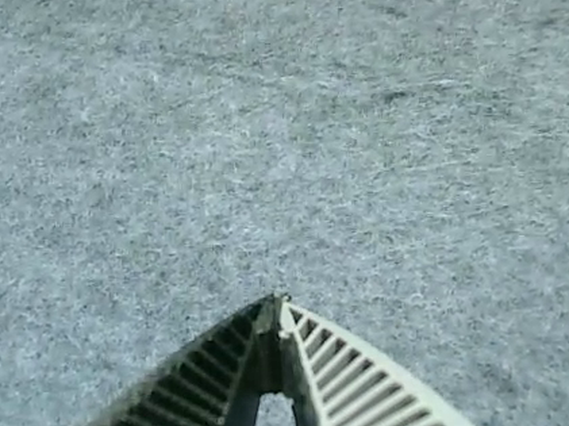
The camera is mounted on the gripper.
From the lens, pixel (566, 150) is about 19 centimetres away.
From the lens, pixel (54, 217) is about 22 centimetres away.
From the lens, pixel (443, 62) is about 21 centimetres away.
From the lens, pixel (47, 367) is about 19 centimetres away.
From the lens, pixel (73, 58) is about 24 centimetres away.
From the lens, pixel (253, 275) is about 19 centimetres away.
